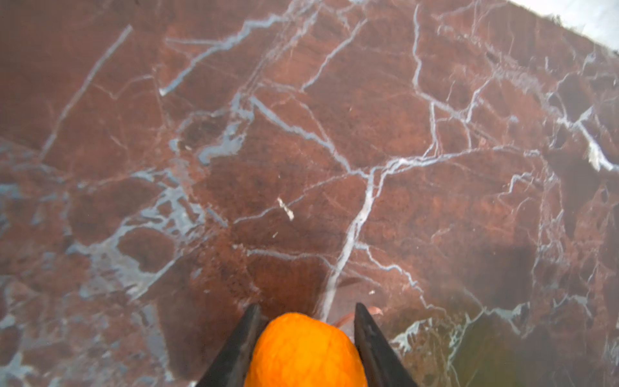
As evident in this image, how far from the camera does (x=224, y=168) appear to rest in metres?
0.100

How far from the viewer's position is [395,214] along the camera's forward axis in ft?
0.412

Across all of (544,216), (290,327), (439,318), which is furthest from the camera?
(544,216)

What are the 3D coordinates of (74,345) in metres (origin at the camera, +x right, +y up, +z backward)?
(-0.087, -0.053, -0.080)

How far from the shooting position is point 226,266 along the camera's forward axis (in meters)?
0.097

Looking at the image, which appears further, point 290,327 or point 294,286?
point 294,286

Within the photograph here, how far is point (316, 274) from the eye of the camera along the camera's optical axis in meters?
0.110

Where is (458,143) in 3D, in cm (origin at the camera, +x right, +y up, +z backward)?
(9.9, 3.0, -14.4)

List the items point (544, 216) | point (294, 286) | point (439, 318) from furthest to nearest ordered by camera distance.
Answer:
point (544, 216), point (439, 318), point (294, 286)

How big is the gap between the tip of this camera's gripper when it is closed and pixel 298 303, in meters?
0.013

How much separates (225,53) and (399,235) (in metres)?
0.127

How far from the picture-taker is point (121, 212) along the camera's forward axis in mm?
87

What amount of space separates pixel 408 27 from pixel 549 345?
0.758ft

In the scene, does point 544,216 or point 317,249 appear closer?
point 317,249

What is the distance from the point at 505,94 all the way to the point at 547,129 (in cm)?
5.2

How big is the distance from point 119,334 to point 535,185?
26.6 cm

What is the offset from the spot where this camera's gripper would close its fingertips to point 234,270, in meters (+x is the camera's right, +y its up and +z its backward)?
(-0.033, 0.018, -0.004)

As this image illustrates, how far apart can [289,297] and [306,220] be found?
1.40 inches

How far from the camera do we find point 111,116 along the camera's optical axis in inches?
3.46

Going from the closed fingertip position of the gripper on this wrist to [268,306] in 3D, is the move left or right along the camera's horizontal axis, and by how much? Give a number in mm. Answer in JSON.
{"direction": "left", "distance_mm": 18}

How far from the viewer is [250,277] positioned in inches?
3.94

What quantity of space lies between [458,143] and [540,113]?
0.094 m

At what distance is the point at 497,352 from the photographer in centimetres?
14.2

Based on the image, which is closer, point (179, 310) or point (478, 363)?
point (179, 310)

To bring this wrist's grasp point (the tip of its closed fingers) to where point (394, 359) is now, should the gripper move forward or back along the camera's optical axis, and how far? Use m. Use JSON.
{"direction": "back", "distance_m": 0.030}

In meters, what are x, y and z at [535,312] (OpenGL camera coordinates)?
(0.163, -0.080, -0.156)

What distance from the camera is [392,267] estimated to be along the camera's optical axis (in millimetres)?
123
